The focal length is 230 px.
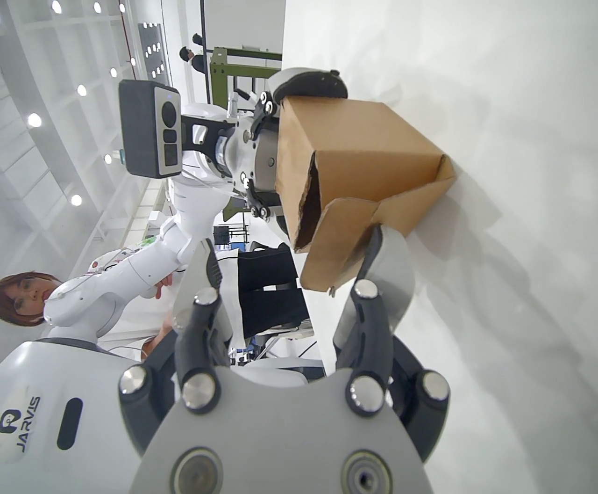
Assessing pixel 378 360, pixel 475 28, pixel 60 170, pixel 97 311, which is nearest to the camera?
pixel 378 360

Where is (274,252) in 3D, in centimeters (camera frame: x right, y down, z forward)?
(-8.6, 8.2, 94.3)

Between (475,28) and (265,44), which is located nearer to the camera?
(475,28)

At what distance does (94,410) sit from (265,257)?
0.668 meters

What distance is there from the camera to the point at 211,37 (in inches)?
47.09

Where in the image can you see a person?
(28, 294)

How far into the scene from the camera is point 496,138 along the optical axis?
0.095 m

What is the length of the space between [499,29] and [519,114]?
41mm

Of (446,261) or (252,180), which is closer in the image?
(446,261)

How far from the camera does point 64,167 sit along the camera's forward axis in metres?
4.130

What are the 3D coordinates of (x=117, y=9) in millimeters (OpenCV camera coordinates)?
(-4094, -5160, 4515)

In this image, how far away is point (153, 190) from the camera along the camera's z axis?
237.23 inches

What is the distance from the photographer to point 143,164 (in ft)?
0.535

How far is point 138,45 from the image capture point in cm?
506.3

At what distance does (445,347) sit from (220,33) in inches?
65.08

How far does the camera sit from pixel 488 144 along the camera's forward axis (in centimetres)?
9.9

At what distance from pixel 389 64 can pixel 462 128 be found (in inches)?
3.38

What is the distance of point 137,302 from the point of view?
734 millimetres
